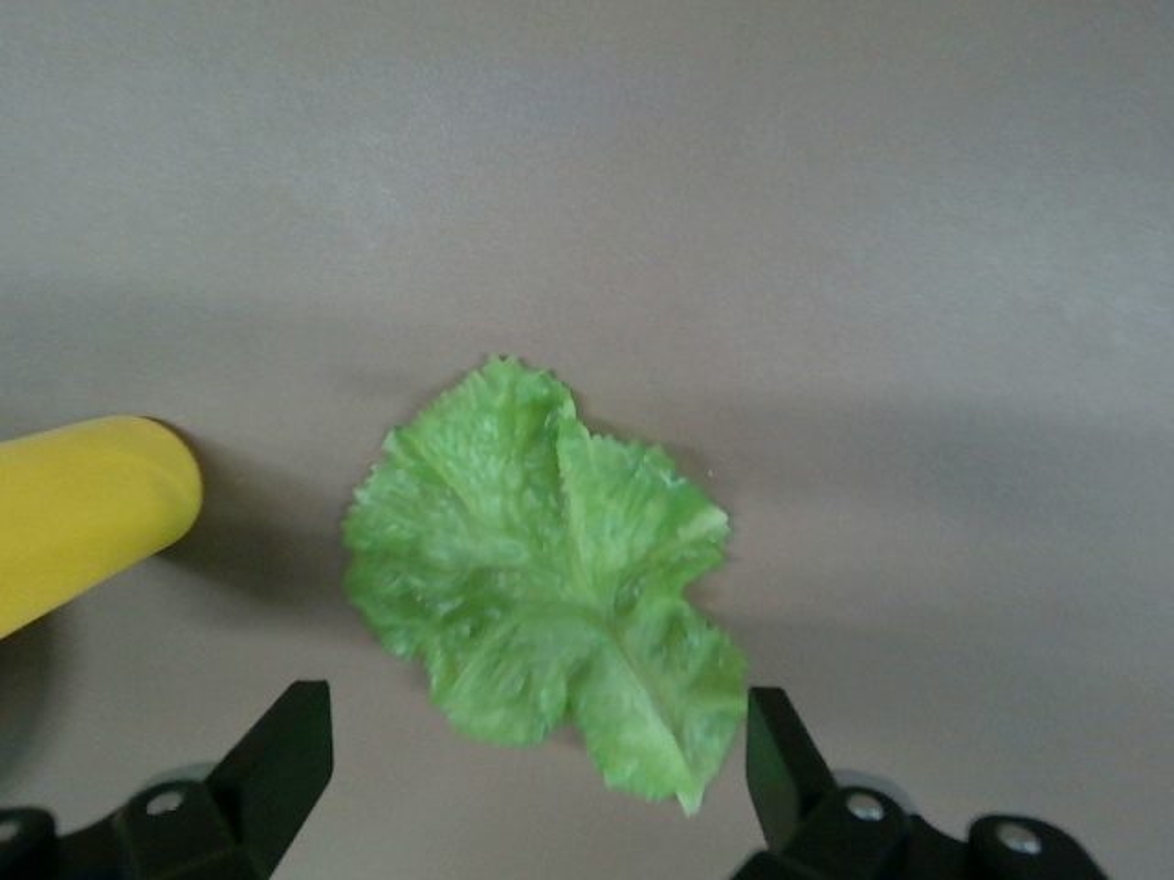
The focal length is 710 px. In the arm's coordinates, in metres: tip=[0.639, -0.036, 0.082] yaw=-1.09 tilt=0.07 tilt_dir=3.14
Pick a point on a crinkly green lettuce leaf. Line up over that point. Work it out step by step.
Crinkly green lettuce leaf: pixel (551, 589)
Spot straight below the gripper: (563, 586)
Error right in the image ≈ -0.004 m
Error up in the image ≈ -0.001 m
Image right, in the arm's axes = (cos(yaw), sin(yaw)) = (cos(-1.09), sin(-1.09)) = (0.462, -0.887)
Image up, in the arm's axes = (-sin(yaw), cos(yaw)) = (0.887, 0.462)
Move = error right × image right + error up × image up = -0.004 × (0.462, -0.887) + (-0.001) × (0.887, 0.462) = (-0.003, 0.003) m
Target = tip + move = (0.639, -0.036) + (-0.003, 0.003) = (0.636, -0.033) m
Length of the move = √((-0.003)² + 0.003²) = 0.004 m
Already lined up (within 0.02 m)? 0.004 < 0.02, so yes
